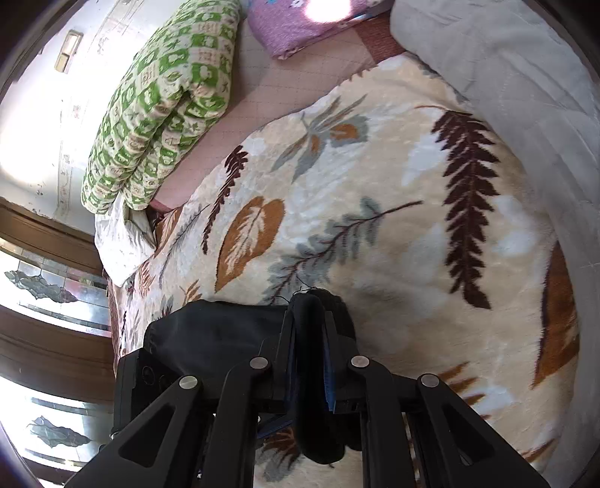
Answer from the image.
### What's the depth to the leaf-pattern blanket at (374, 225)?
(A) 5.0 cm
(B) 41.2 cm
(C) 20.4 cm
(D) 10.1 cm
C

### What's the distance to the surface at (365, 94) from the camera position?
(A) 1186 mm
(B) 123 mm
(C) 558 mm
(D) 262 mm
D

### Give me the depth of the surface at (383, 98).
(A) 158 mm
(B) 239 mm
B

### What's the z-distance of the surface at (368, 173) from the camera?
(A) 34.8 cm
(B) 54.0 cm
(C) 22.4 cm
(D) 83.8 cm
C

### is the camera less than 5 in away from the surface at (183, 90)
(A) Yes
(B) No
B

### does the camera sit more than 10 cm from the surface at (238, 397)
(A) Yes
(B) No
B

